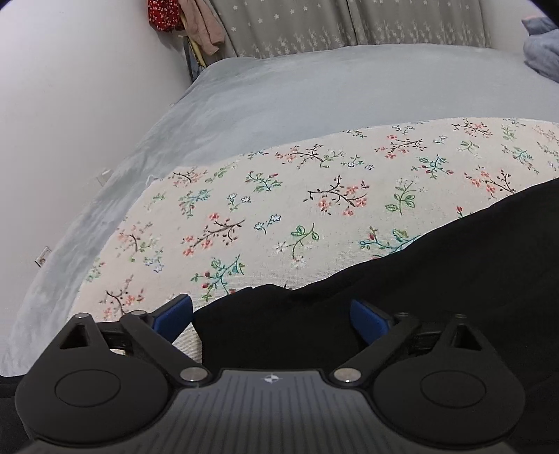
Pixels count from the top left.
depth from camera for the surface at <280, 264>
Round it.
18 cm.
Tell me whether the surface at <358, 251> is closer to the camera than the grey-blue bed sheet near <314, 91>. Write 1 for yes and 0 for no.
1
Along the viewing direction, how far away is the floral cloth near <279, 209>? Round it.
22 cm.
